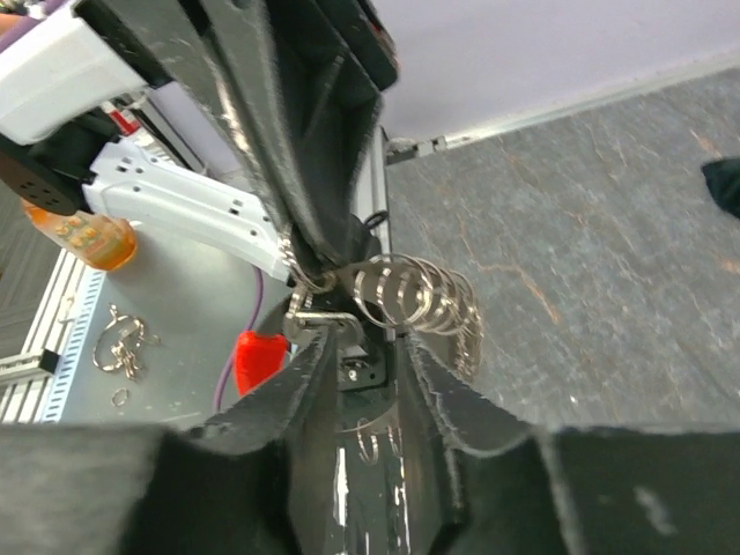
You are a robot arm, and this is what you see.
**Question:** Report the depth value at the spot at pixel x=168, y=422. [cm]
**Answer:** 59 centimeters

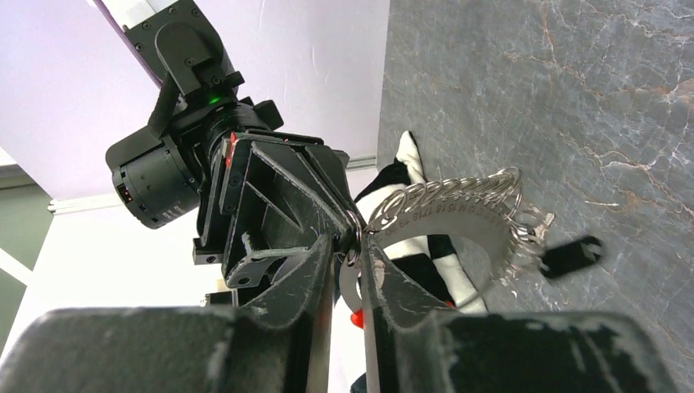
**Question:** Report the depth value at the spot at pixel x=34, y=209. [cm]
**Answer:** 124 centimeters

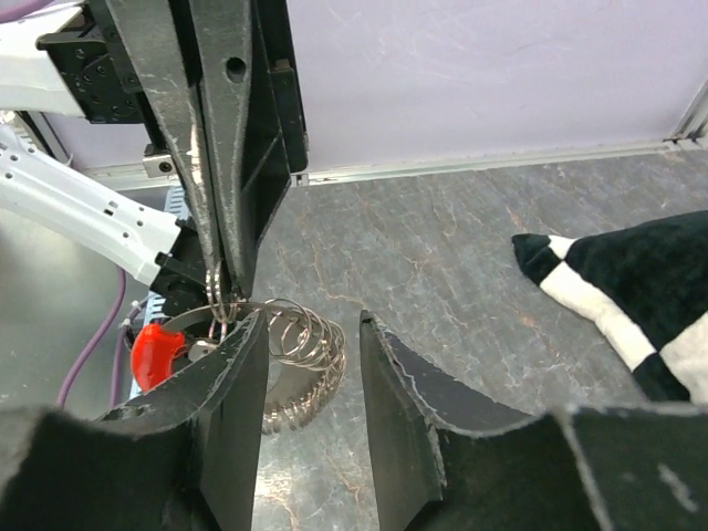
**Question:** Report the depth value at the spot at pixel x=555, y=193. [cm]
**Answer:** 71 centimeters

